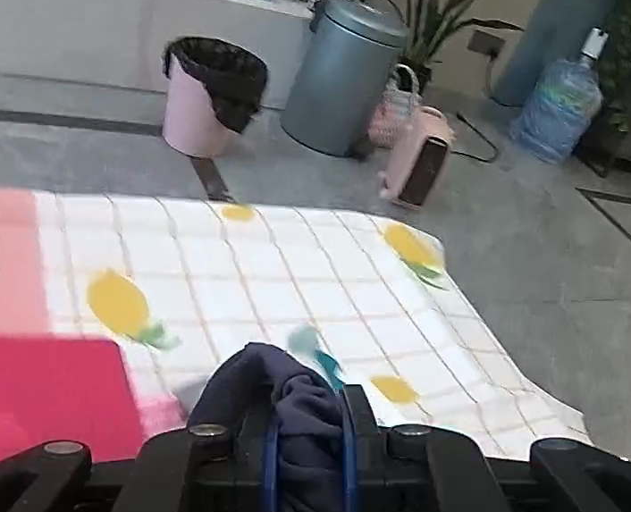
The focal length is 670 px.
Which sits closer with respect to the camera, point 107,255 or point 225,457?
point 225,457

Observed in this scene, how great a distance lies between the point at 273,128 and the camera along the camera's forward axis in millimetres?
1816

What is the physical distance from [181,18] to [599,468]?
1.695 metres

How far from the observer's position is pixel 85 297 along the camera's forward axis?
1.502 ft

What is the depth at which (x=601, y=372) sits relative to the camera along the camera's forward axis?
143.6 cm

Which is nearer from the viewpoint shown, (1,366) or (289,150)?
(1,366)

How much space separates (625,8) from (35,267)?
269.1cm

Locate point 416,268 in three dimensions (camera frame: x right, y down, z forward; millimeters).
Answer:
(101, 13, 665)

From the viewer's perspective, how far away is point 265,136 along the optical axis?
1.753 m

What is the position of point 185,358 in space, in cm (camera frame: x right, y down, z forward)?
(-9.0, 7.2, 45.4)

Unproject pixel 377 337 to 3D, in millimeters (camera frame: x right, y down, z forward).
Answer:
(52, 68, 555)

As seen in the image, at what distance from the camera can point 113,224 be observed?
0.529m

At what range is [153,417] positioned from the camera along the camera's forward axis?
39.0 centimetres

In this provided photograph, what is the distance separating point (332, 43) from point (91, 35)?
61.7 cm

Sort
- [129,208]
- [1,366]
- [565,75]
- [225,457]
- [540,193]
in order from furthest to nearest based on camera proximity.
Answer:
[565,75] → [540,193] → [129,208] → [1,366] → [225,457]

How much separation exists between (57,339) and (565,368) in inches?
51.71

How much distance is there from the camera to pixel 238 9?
5.448 ft

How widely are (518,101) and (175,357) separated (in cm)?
252.6

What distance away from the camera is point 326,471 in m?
0.112

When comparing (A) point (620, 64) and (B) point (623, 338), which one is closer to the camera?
(B) point (623, 338)

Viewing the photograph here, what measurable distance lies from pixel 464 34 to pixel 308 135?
0.953 metres

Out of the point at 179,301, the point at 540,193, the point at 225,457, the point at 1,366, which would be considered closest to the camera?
the point at 225,457

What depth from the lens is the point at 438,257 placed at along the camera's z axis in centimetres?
78.2
